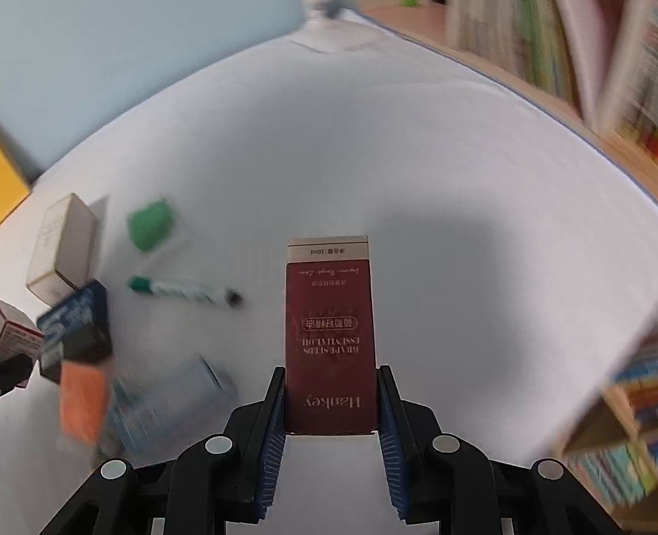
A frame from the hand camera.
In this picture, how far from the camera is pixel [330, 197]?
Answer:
about 29.8 cm
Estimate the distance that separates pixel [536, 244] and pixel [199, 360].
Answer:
about 26.0 cm
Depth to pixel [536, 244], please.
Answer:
about 24.4 cm
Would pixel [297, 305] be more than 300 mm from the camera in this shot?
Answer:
no
